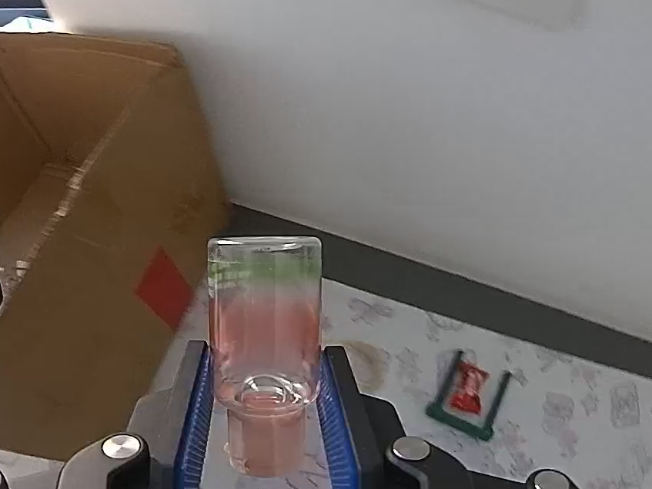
Need the farther of the cardboard box at (85, 140) and the bottle at (264, 283) from the camera.

The cardboard box

For a two-finger grasp, how wide is the bottle at (264, 283)?

26mm

